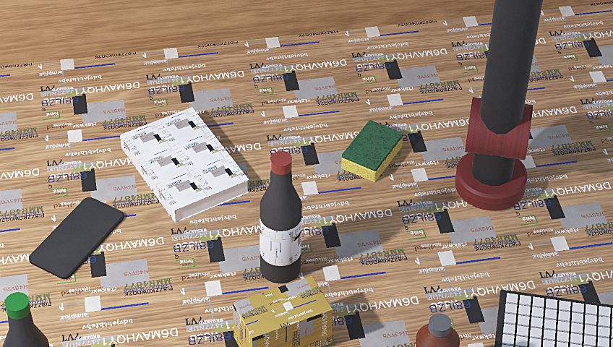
From this vantage point, how far off is the box at <284, 317>?
a: 7 feet
b: 10 feet
c: 14 feet
d: 21 feet
a

How far is point <522, 114> from where the picture was taken?
a: 7 feet
b: 4 feet
c: 24 feet
d: 13 feet
a

Give me the range from the camera to the phone at <76, 238>.
a: 25 feet
b: 13 feet
c: 45 feet
d: 7 feet
d

Let me know the depth of the book at <184, 164>.
a: 8 feet
b: 4 feet
a

Could you estimate how far the sponge at <371, 150> is from the camera?
a: 8 feet
b: 4 feet
a

Is the distance from the camera to point <556, 20> smaller than the distance from the camera to point <501, 320>?
a: No
b: Yes
a

From the camera, how far is point <519, 301>?
a: 7 feet
b: 23 feet
c: 4 feet
d: 13 feet
a

How far from the camera would you say point <269, 280> is?
a: 27 feet
b: 7 feet
c: 14 feet
b

